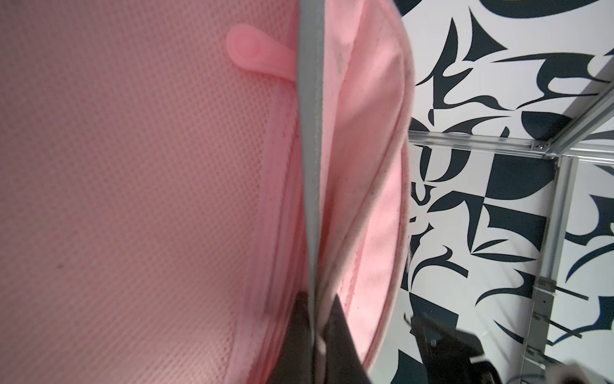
How far off is point x=554, y=311 from whoever took this picture? Tell me briefly. 516 millimeters, roughly.
how about point x=491, y=118, is it farther than 300 millimeters from the camera yes
Tell me the distance between point x=540, y=81 and point x=554, y=311. Answer in a sentence. I'd say 504 millimeters.
I need to know which is nearer the camera, point x=540, y=81 or point x=557, y=53. Answer in a sentence. Point x=557, y=53 is closer to the camera.
